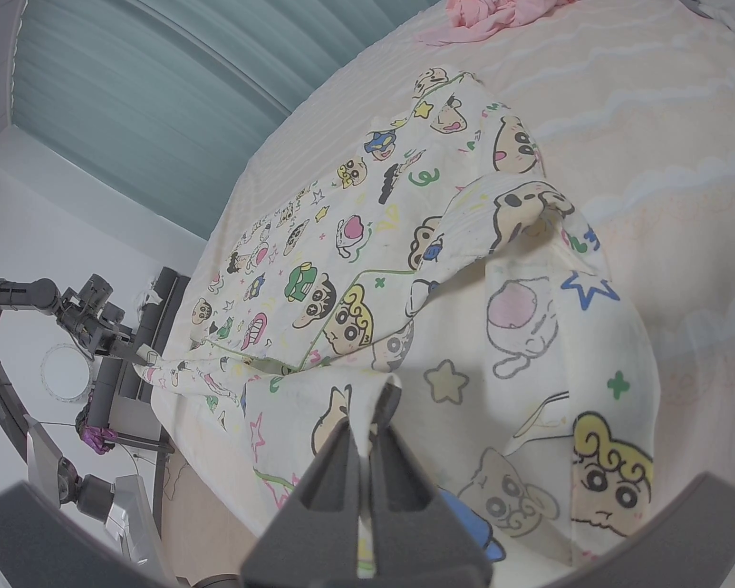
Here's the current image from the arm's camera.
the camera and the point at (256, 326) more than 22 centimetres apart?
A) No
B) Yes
B) Yes
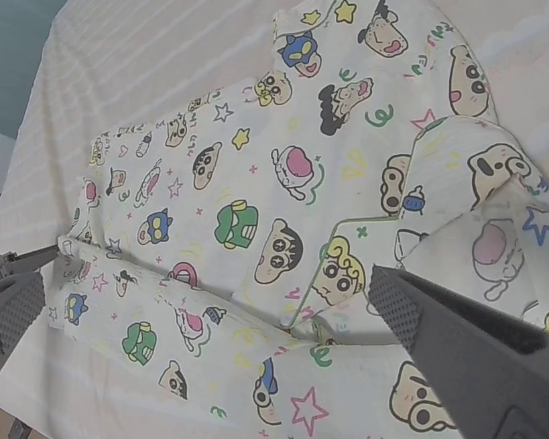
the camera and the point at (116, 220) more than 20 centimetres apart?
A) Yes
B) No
A) Yes
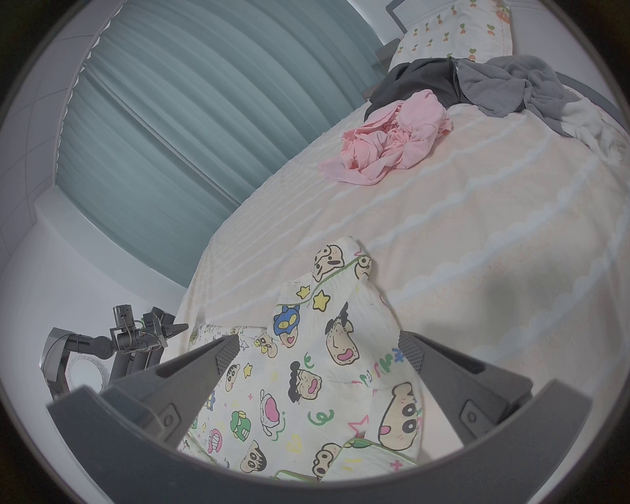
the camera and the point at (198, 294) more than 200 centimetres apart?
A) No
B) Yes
A) No
